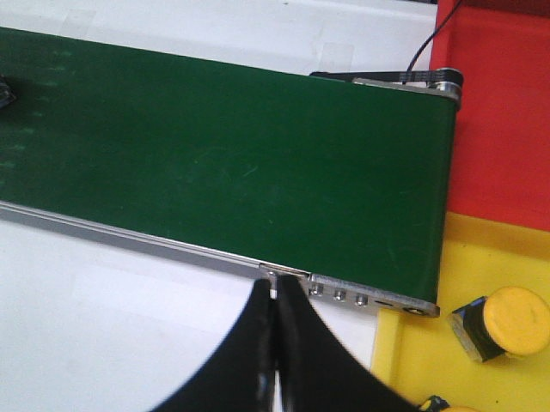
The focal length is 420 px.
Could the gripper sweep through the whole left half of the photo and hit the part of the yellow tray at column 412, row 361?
No.
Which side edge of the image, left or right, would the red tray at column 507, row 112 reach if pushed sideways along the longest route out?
Left.
